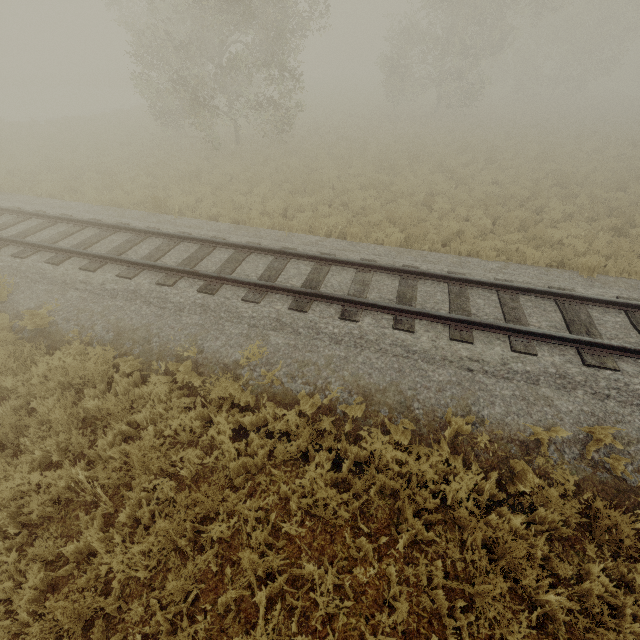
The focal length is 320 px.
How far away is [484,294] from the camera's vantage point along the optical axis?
721 centimetres

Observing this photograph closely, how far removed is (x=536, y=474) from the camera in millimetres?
4680

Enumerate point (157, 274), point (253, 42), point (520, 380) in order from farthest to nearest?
point (253, 42), point (157, 274), point (520, 380)

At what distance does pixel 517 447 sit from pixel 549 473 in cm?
50

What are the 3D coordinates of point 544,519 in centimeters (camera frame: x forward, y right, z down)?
(423, 297, 264)

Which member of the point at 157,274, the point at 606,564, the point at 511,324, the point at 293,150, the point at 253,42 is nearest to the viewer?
the point at 606,564

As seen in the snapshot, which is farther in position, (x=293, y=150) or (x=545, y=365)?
(x=293, y=150)

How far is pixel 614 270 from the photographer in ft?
28.1

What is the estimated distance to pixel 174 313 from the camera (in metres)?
6.82

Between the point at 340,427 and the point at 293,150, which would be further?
the point at 293,150

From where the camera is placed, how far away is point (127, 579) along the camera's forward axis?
3.85 meters

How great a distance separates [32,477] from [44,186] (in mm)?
12820

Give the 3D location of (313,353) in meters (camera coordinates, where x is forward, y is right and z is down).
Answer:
(5.96, -0.12, 0.62)

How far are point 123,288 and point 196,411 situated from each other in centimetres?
389

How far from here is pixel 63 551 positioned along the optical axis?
3.81 meters

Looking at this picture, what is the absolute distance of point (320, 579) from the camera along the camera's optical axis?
3.76 m

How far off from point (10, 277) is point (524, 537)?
11.4 meters

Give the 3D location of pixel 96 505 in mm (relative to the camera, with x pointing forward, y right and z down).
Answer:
(4461, -3116, 2586)

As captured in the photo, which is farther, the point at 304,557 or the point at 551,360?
the point at 551,360

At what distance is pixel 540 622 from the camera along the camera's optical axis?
360 cm

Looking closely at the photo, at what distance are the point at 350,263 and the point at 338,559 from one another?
5903mm

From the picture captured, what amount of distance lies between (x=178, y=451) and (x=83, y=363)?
282cm
